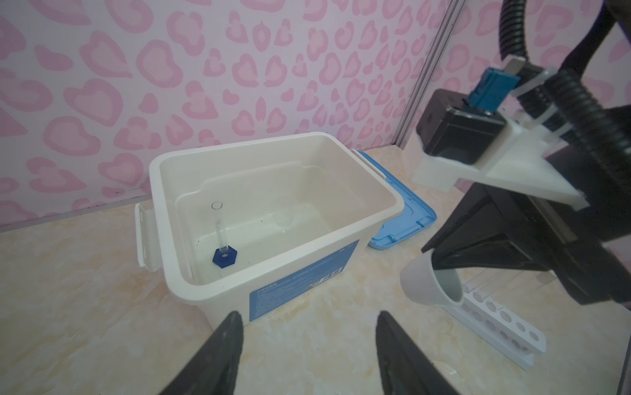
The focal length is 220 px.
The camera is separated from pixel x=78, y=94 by 14.4 in.
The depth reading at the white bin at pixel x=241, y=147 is 14.9 in.
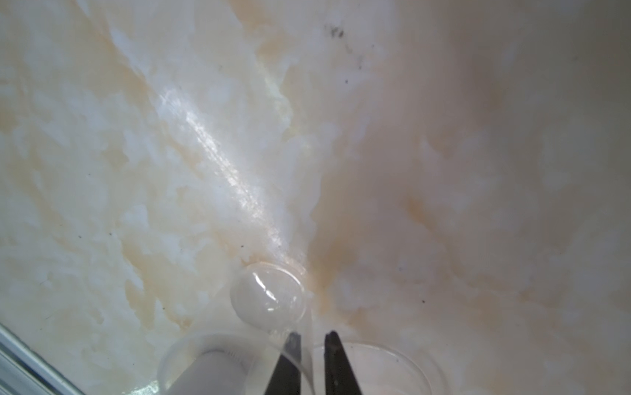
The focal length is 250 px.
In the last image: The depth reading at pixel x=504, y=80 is 3.4 in.
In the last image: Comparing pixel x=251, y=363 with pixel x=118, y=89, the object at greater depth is pixel x=251, y=363.
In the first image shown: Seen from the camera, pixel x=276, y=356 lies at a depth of 12.6 in.
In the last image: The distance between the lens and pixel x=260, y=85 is 3.6 in.
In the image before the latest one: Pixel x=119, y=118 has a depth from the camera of 16.2 in.
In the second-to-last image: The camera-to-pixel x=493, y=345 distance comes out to 14.9 in.
